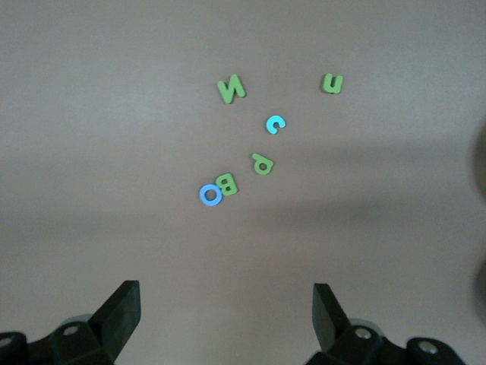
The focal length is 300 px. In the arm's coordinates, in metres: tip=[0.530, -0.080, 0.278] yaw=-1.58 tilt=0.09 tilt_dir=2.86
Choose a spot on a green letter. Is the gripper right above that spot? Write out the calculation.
Green letter: at (235, 85)
Where the gripper would land: (242, 195)
Offset right in the image ≈ -0.005 m
Offset up in the image ≈ 0.155 m
Image right, in the arm's axes = (cos(yaw), sin(yaw)) = (cos(-1.58), sin(-1.58)) = (-0.009, -1.000)
Image up, in the arm's axes = (-sin(yaw), cos(yaw)) = (1.000, -0.009)
Move = offset right × image right + offset up × image up = -0.005 × (-0.009, -1.000) + 0.155 × (1.000, -0.009) = (0.155, 0.004) m
New position = tip + move = (0.530, -0.080) + (0.155, 0.004) = (0.685, -0.076) m
Distance to move = √(0.155² + 0.004²) = 0.155 m
Lined up (within 0.02 m)? 0.155 ≥ 0.02, so no
